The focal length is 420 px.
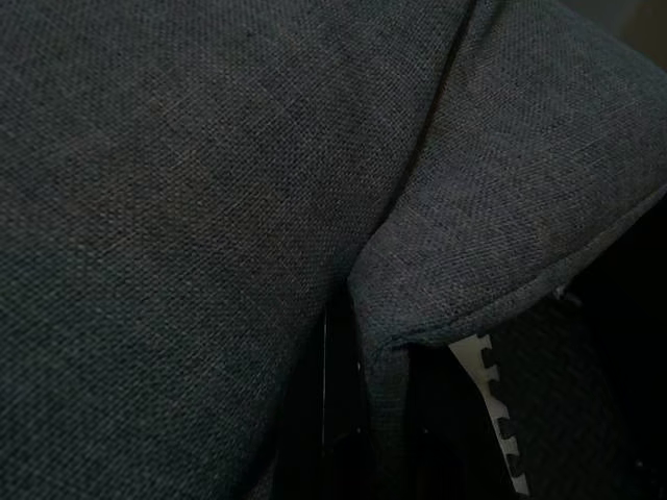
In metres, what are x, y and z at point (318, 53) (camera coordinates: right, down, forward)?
(-0.002, -0.036, 0.082)

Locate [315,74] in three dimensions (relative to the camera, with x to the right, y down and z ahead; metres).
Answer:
(-0.003, -0.032, 0.080)

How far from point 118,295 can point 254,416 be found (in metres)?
0.030

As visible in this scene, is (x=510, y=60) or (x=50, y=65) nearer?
(x=50, y=65)

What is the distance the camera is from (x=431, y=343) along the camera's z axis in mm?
68

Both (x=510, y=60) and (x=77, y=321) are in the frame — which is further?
(x=510, y=60)

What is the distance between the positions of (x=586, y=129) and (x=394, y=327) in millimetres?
57

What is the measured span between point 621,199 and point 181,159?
0.080 m

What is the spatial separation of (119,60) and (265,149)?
0.092ft

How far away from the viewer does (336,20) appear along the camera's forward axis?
3.36 inches

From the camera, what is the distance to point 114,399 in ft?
0.203

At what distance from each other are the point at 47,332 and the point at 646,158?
11.0 cm

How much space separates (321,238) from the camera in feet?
0.263

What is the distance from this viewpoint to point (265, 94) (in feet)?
0.248

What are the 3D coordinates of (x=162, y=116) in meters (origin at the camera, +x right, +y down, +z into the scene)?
(-0.028, -0.021, 0.070)

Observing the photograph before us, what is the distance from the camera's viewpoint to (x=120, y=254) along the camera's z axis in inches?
2.50

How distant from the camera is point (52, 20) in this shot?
0.070 meters

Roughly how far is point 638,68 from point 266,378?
4.09 inches

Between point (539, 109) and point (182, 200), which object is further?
point (539, 109)

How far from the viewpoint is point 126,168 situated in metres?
0.066

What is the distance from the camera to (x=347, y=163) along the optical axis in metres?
0.082
